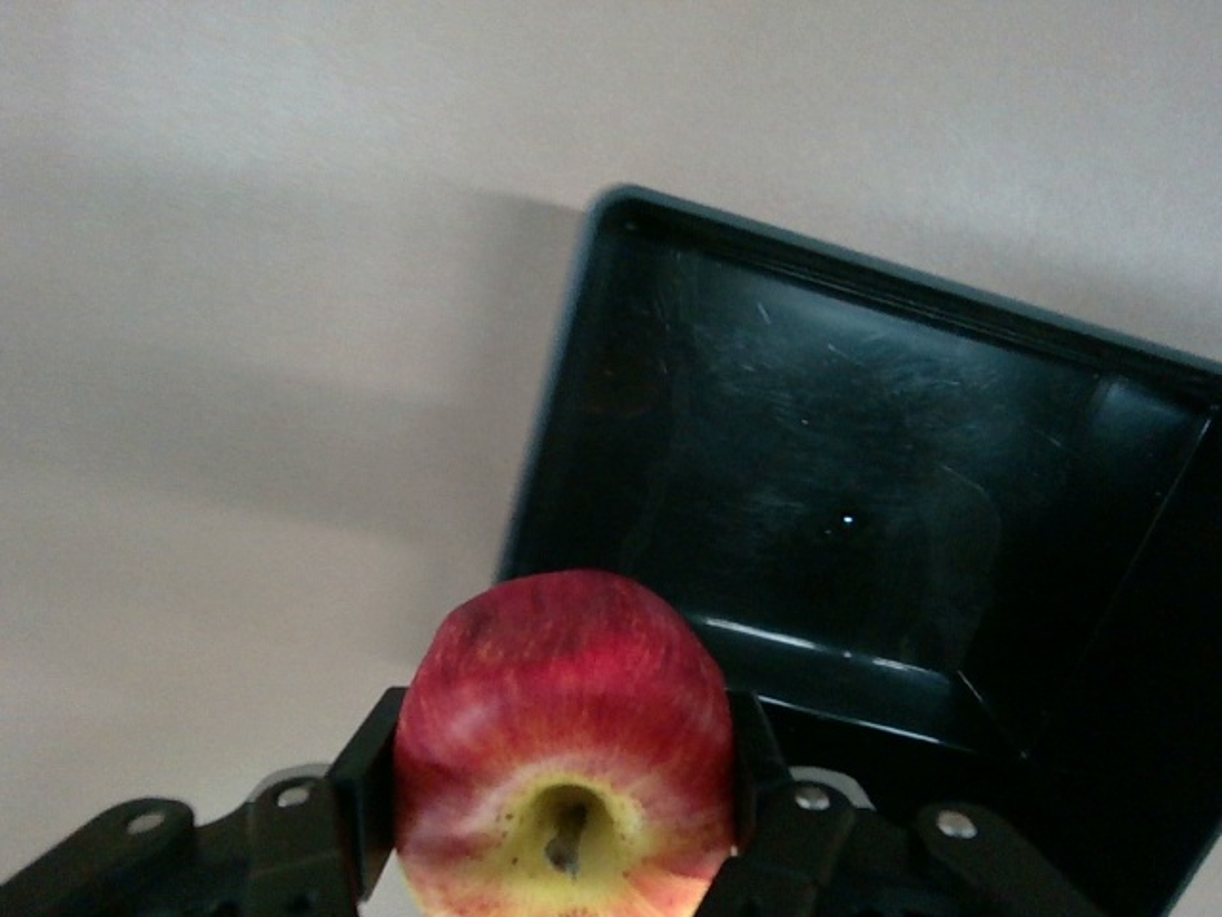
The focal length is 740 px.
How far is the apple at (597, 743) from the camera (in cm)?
13.2
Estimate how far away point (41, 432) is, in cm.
36.6
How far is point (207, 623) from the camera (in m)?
0.397
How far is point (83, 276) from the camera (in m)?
0.342
